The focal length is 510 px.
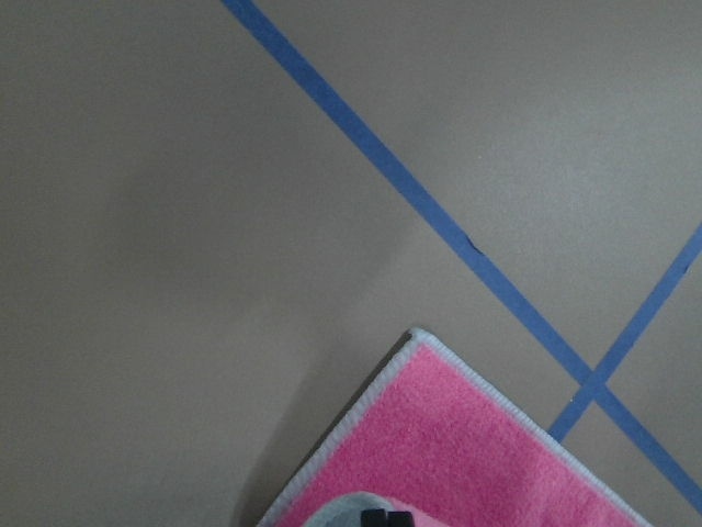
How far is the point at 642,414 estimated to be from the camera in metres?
0.27

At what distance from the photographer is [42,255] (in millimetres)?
200

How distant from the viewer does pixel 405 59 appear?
23.4cm

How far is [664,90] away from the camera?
268mm

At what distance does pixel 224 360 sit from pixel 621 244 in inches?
8.08

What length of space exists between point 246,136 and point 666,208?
21.9cm

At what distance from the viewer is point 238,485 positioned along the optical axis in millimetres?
217

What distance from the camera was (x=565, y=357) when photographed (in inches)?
10.05

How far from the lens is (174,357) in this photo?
0.21 meters

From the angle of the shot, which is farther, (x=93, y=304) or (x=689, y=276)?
(x=689, y=276)

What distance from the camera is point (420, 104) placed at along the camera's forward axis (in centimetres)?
23.6

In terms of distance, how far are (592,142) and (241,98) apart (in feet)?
0.57

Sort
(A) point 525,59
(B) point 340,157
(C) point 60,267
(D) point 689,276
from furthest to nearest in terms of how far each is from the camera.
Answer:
(D) point 689,276 → (A) point 525,59 → (B) point 340,157 → (C) point 60,267

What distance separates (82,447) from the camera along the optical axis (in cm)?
20.3

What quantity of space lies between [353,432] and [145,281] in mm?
111

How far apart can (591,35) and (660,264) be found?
0.12 meters

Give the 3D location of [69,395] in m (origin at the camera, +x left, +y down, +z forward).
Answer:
(0.112, 0.052, 0.202)

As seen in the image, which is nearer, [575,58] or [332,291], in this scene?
[332,291]

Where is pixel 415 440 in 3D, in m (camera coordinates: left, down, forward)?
(-0.030, 0.081, 0.235)

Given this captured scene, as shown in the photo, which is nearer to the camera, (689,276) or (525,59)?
(525,59)

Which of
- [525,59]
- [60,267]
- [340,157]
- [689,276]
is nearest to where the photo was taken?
[60,267]

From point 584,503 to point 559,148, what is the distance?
179mm

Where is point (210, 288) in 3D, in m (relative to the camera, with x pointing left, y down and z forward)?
(0.059, 0.009, 0.214)
